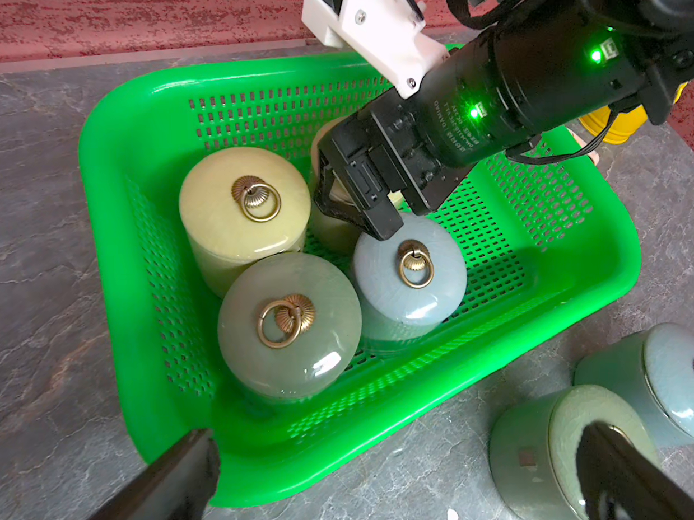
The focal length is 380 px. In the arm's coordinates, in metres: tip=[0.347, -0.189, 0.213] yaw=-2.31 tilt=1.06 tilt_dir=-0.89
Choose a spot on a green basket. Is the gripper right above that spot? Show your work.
Green basket: at (143, 89)
Where the gripper would land: (338, 466)
Offset right in the image ≈ -0.150 m
Offset up in the image ≈ 0.206 m
Image right, in the arm's axes = (cos(yaw), sin(yaw)) = (cos(-2.31), sin(-2.31)) = (-0.674, -0.739)
Image up, in the arm's axes = (-sin(yaw), cos(yaw)) = (0.739, -0.674)
Move = offset right * image right + offset up * image up = -0.150 * (-0.674, -0.739) + 0.206 * (0.739, -0.674) = (0.253, -0.028) m
Goal = tip + move = (0.347, -0.189) + (0.253, -0.028) = (0.600, -0.217) m
Distance to move = sqrt(0.253^2 + (-0.028)^2) = 0.255 m
Lined up (within 0.02 m)? 0.255 >= 0.02, so no
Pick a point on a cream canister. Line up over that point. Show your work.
Cream canister: at (246, 206)
Where the gripper would land: (338, 466)
Offset right in the image ≈ -0.068 m
Offset up in the image ≈ 0.128 m
Image right, in the arm's axes = (cos(yaw), sin(yaw)) = (cos(-2.31), sin(-2.31)) = (-0.674, -0.739)
Image up, in the arm's axes = (-sin(yaw), cos(yaw)) = (0.739, -0.674)
Move = offset right * image right + offset up * image up = -0.068 * (-0.674, -0.739) + 0.128 * (0.739, -0.674) = (0.140, -0.036) m
Goal = tip + move = (0.347, -0.189) + (0.140, -0.036) = (0.487, -0.225) m
Distance to move = sqrt(0.140^2 + (-0.036)^2) = 0.145 m
Lined up to begin with (within 0.02 m)? 0.145 >= 0.02, so no
